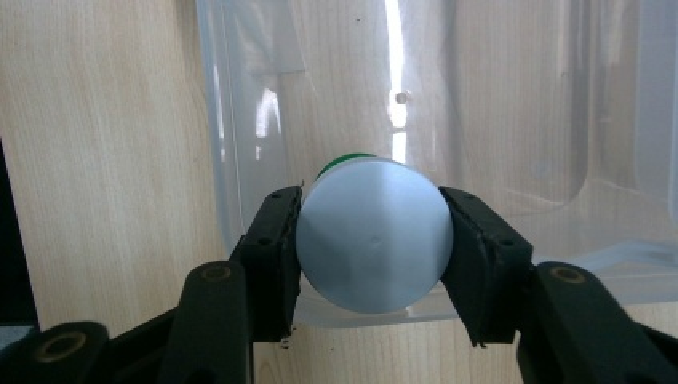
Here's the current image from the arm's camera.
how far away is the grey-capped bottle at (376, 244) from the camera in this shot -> 8.7 centimetres
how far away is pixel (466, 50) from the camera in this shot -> 19.3 centimetres
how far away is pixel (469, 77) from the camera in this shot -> 19.5 centimetres
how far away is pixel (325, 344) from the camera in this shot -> 21.3 centimetres
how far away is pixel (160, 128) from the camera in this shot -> 19.7 centimetres
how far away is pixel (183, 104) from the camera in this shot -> 19.5 centimetres
